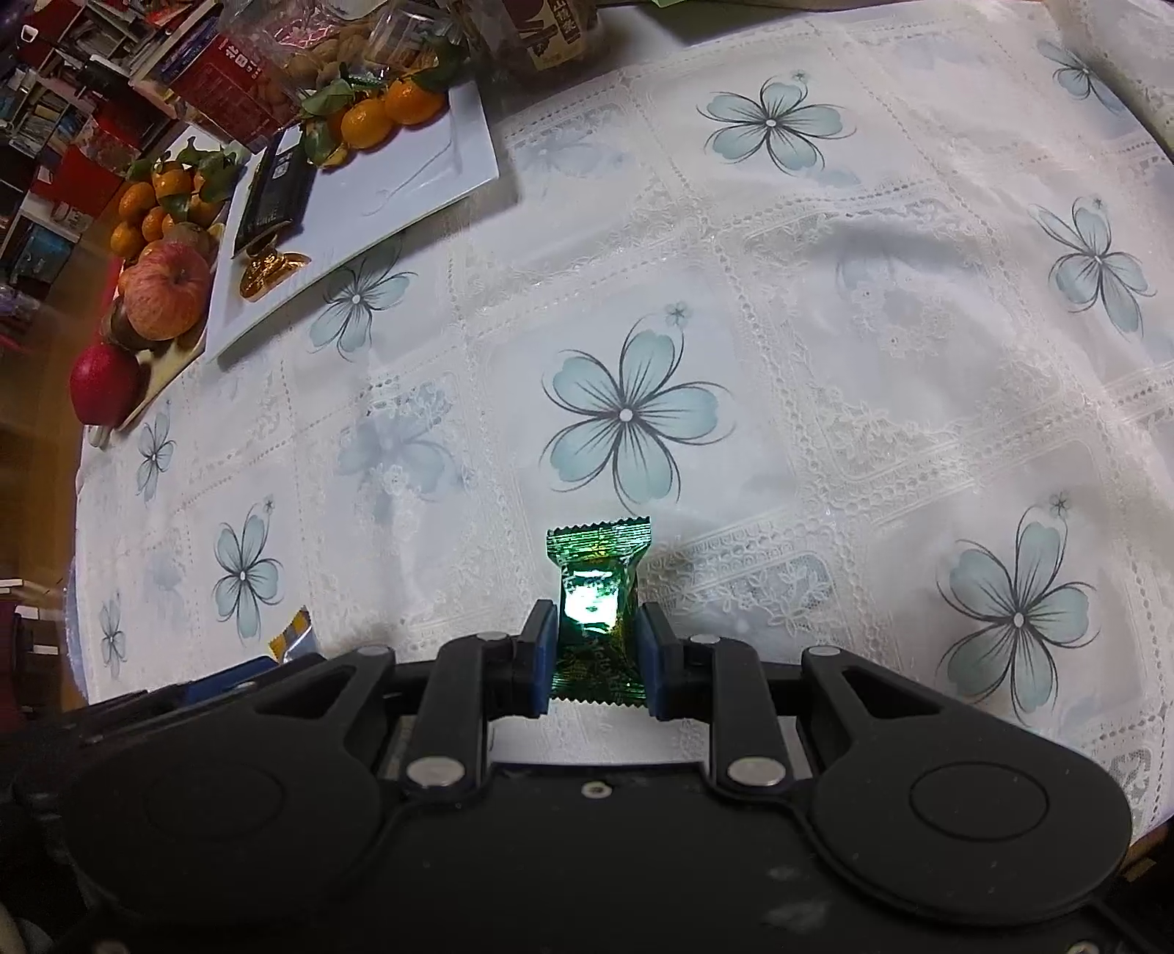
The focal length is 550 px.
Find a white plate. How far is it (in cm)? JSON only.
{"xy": [385, 190], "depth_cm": 30.2}
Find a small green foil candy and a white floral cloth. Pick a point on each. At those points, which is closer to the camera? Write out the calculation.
Small green foil candy: pixel (596, 667), depth ≈ 13.7 cm
White floral cloth: pixel (829, 296), depth ≈ 20.9 cm
Comparison: 13.7 < 20.9
Closer: small green foil candy
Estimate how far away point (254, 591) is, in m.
0.28
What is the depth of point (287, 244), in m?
0.33
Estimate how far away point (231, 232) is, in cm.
34.0
